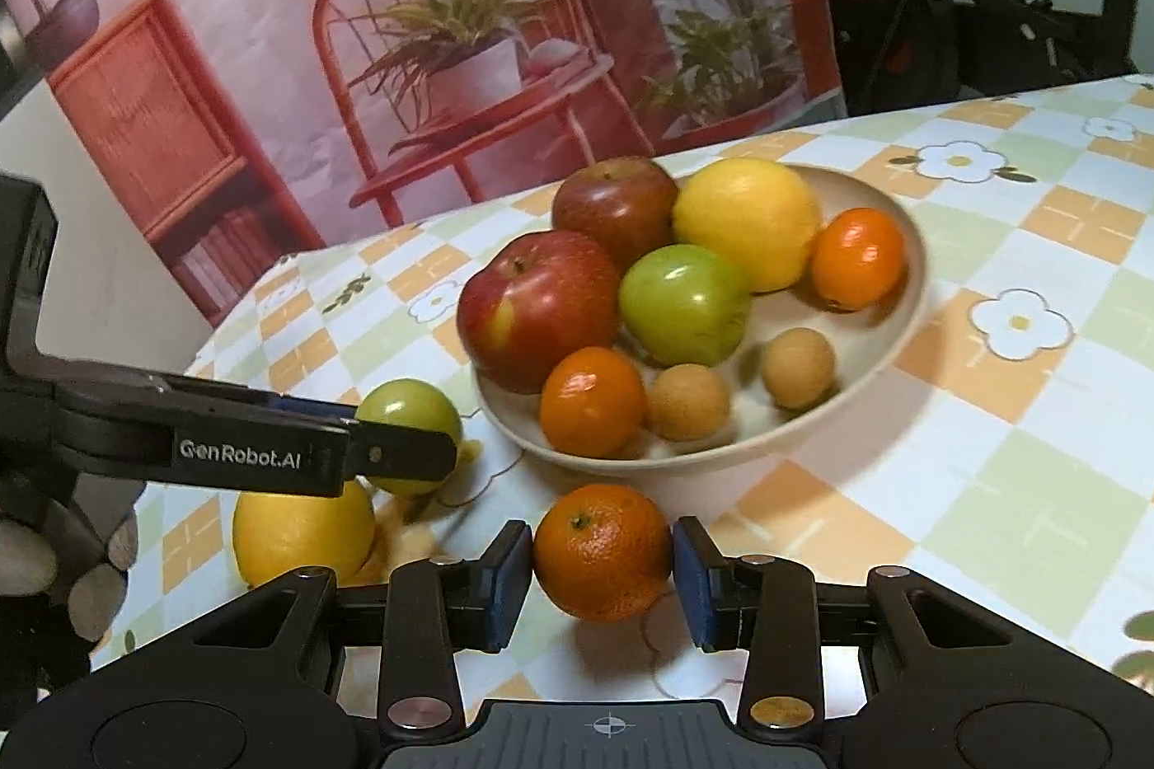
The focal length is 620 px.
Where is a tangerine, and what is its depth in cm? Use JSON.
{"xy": [602, 550], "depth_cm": 13.0}
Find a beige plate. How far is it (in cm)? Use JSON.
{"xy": [903, 324], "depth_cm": 18.8}
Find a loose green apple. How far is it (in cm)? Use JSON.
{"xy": [409, 402], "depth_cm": 22.9}
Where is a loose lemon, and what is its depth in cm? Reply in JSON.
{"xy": [302, 538], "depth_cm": 19.7}
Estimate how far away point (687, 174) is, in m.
0.379
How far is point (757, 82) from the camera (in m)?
1.010
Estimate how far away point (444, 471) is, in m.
0.220
